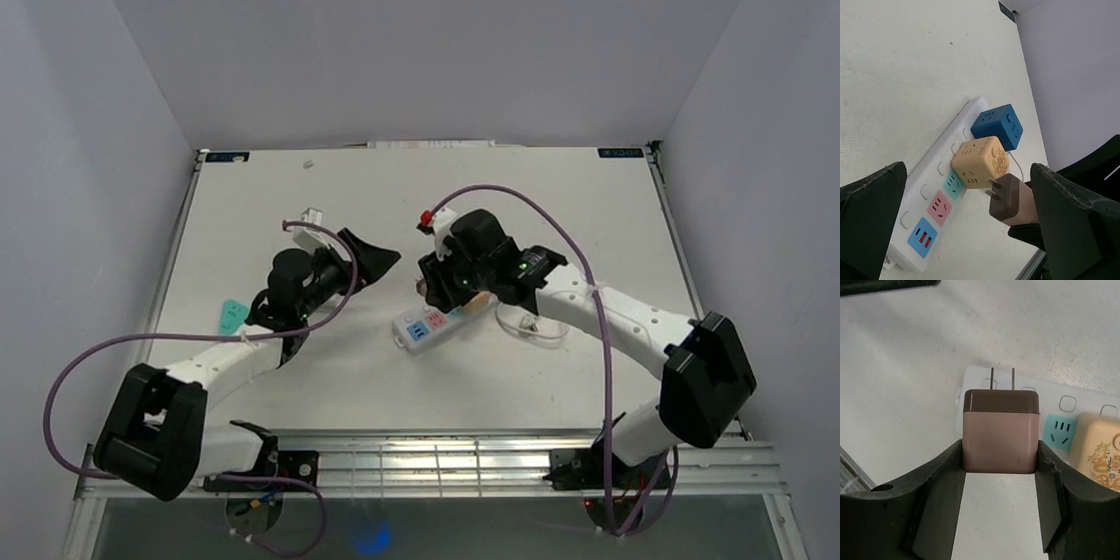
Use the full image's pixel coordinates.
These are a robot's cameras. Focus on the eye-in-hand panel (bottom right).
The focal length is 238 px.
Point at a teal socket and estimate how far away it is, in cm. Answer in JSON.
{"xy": [1059, 433], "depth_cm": 24.7}
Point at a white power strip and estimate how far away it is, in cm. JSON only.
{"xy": [1089, 399], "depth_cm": 24.0}
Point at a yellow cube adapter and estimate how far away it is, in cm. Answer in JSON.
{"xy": [1114, 451], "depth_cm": 18.4}
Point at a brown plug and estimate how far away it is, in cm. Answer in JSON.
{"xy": [999, 431], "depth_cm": 12.5}
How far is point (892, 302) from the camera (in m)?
0.29
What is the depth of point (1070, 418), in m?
0.24
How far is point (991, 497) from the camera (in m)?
0.30
